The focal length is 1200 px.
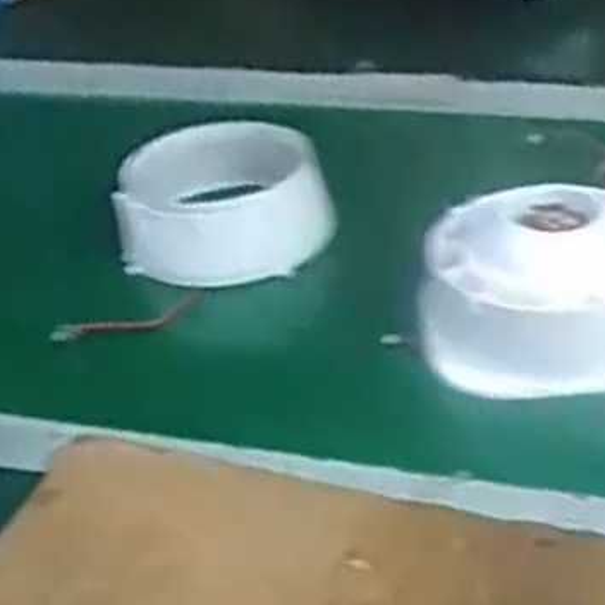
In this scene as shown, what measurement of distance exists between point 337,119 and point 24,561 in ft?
1.504

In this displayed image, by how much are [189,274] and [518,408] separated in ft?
0.870

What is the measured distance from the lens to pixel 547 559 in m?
0.470

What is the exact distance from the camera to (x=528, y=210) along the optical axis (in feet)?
2.068

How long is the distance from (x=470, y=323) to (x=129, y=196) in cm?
23.5

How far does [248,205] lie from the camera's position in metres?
0.722

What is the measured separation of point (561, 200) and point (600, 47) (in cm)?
54.9

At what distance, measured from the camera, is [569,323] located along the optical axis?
0.595 metres

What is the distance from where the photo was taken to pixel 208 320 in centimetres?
72.0

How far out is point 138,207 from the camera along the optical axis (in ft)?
2.391

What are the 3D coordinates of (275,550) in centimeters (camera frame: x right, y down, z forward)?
(-1.1, 10.4, 49.8)

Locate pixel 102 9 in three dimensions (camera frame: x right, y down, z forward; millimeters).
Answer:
(-202, -296, 1279)

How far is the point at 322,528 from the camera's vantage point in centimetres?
50.1

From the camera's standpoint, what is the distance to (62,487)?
543 millimetres

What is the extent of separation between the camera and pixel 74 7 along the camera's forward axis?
1.255 meters

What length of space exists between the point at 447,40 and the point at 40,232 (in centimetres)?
51.3

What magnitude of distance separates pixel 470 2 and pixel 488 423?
0.507 meters

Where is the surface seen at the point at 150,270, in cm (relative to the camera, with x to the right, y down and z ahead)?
(-8.9, -1.8, 72.5)
